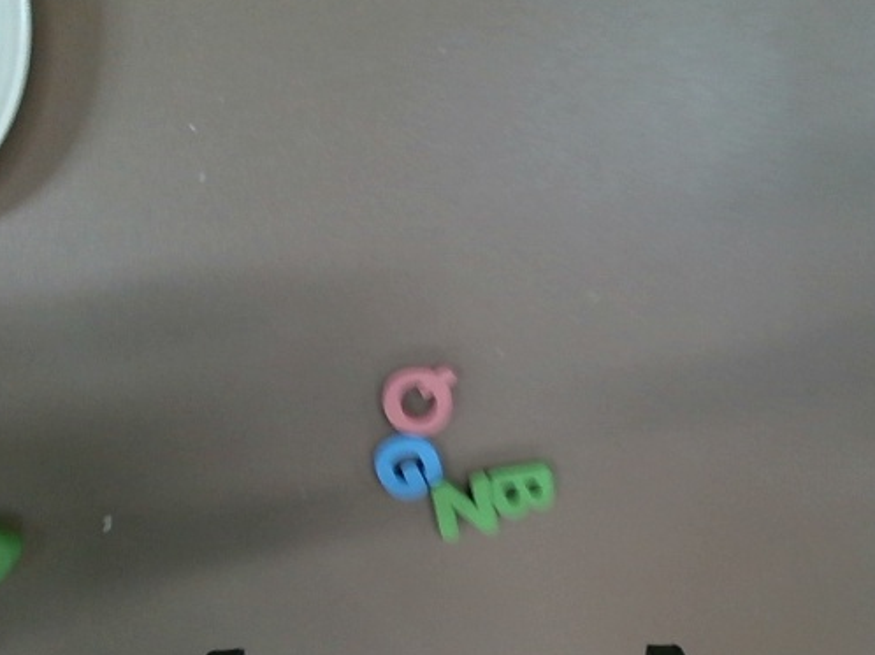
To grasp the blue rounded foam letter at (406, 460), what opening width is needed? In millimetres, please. 33
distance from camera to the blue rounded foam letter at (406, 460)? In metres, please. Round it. 0.34
